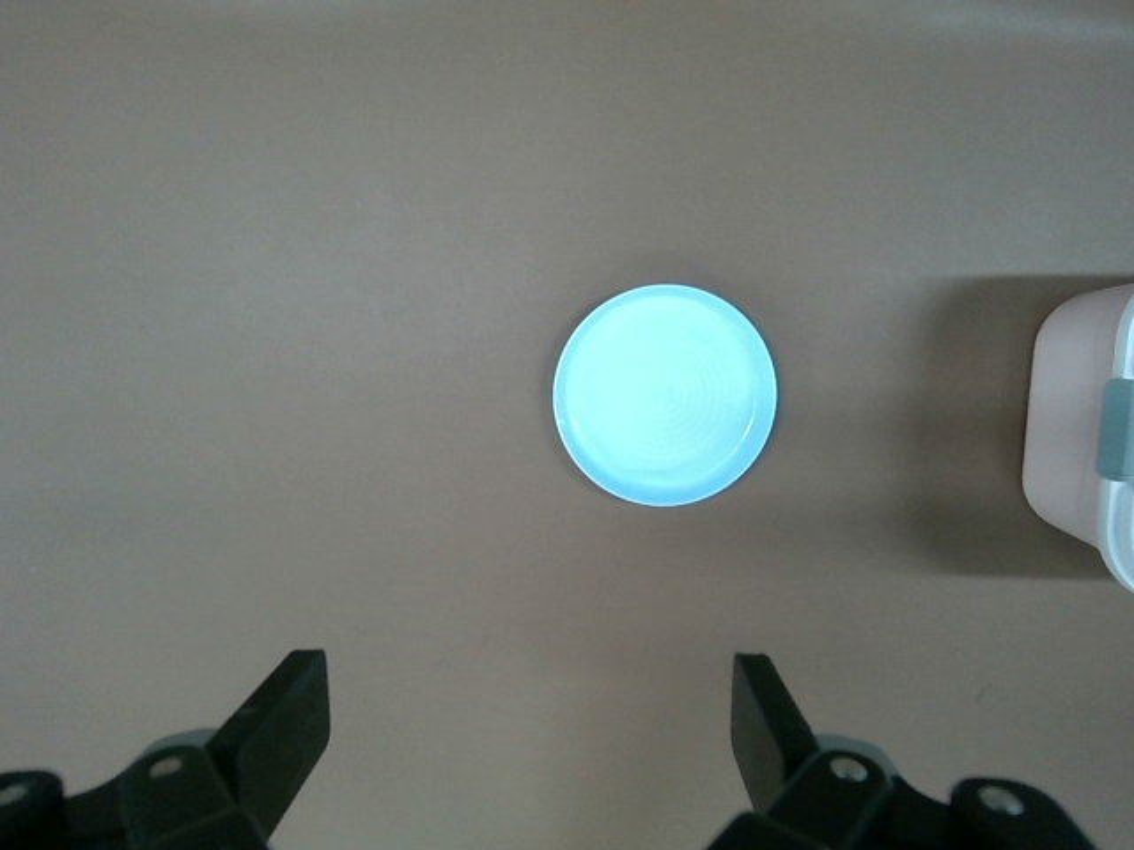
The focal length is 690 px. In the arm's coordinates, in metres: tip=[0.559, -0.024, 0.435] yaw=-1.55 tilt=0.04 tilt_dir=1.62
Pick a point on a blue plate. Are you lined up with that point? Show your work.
Blue plate: at (663, 394)
Where the gripper would land: (583, 460)
Error right in the image: about 0.068 m
Error up in the image: about 0.056 m
Image right, in the arm's axes = (cos(yaw), sin(yaw)) = (cos(-1.55), sin(-1.55)) = (0.021, -1.000)
Image up, in the arm's axes = (-sin(yaw), cos(yaw)) = (1.000, 0.021)
Move = error right * image right + error up * image up = 0.068 * (0.021, -1.000) + 0.056 * (1.000, 0.021) = (0.057, -0.067) m
Target = tip + move = (0.559, -0.024) + (0.057, -0.067) = (0.616, -0.091) m
Length of the move = sqrt(0.057^2 + (-0.067)^2) = 0.088 m
Lined up (within 0.02 m)? 0.088 >= 0.02, so no
